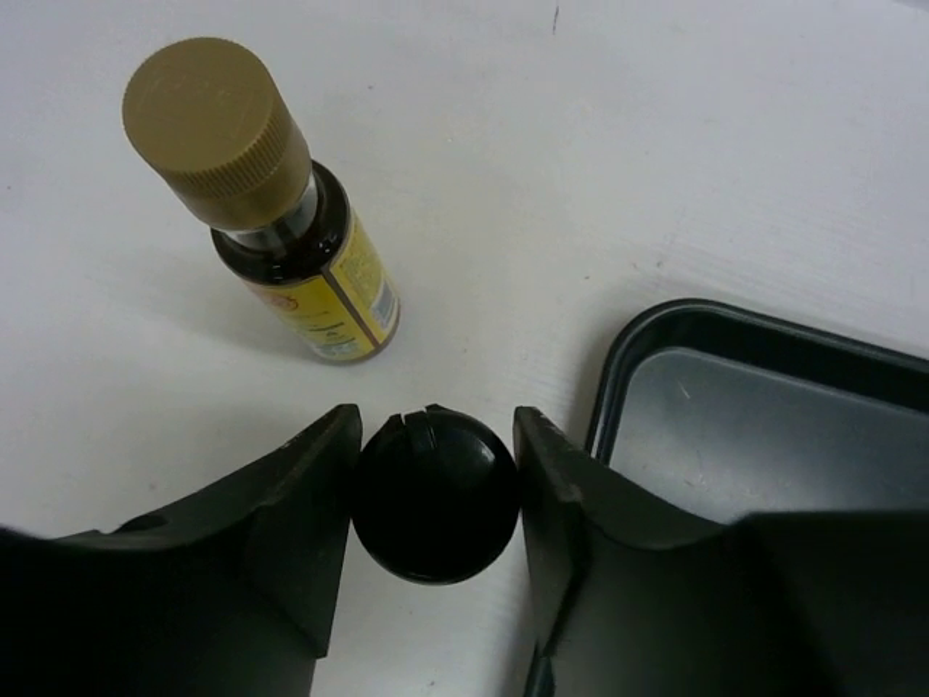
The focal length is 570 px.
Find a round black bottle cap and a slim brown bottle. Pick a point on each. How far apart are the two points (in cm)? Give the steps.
Round black bottle cap: at (437, 482), depth ~ 12.4 cm
Slim brown bottle: at (208, 119), depth ~ 10.2 cm
Difference across the image ~ 8.1 cm
Depth difference = 12.4 - 10.2 = 2.2 cm
Straight-line distance = sqrt(difference across the image**2 + depth difference**2) = sqrt(8.1**2 + 2.2**2) = 8.4 cm
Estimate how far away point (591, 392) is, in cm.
24.4
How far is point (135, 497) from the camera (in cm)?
23.6
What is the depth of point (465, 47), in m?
0.275
